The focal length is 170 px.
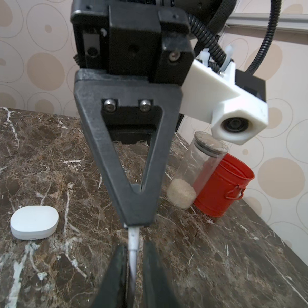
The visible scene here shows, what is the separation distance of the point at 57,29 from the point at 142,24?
0.53 meters

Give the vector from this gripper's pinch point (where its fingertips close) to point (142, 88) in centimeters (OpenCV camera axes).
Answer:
(0.3, -8.7, 0.8)

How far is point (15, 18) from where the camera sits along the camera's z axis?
1.341 feet

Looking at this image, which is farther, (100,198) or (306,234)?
(306,234)

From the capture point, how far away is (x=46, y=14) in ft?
1.42

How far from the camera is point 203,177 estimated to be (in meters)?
0.36

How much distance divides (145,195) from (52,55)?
57.9cm

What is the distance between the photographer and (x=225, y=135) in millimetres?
151

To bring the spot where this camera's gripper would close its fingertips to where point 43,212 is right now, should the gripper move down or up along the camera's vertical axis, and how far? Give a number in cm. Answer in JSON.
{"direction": "down", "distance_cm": 3.0}

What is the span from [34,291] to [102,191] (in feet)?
0.59

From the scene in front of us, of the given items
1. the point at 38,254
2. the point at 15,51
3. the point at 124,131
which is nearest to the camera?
the point at 124,131

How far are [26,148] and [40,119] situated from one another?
0.14 meters

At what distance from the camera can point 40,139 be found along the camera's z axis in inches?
15.59

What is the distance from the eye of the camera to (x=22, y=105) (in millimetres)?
515

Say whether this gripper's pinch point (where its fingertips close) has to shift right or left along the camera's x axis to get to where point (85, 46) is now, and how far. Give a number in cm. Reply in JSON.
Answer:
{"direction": "left", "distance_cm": 2.8}

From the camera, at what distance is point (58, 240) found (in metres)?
0.24

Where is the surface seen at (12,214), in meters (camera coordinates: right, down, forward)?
(-0.215, 0.086, 0.237)

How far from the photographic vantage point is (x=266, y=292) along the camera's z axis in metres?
0.32

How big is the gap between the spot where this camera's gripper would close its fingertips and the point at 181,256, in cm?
24.4

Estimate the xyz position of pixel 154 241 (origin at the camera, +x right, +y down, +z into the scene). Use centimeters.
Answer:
(-0.1, 14.2, 30.5)

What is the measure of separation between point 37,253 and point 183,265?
0.22 meters

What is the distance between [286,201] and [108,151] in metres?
0.56

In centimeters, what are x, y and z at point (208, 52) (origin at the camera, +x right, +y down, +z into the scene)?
(4.0, -7.2, 13.6)

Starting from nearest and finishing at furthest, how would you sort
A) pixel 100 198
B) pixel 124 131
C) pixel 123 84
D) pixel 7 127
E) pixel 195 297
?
1. pixel 123 84
2. pixel 124 131
3. pixel 195 297
4. pixel 100 198
5. pixel 7 127

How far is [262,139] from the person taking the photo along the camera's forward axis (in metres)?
0.55

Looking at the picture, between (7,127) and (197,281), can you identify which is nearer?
(197,281)
